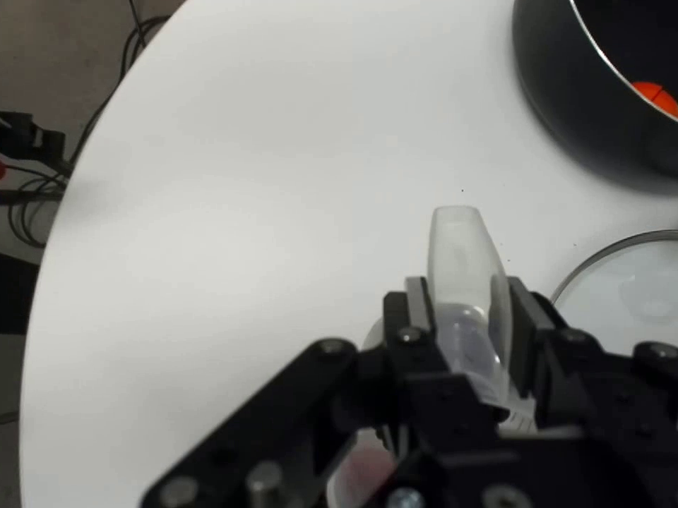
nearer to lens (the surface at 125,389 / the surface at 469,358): the surface at 469,358
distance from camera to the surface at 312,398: 104 mm
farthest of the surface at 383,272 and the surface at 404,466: the surface at 383,272
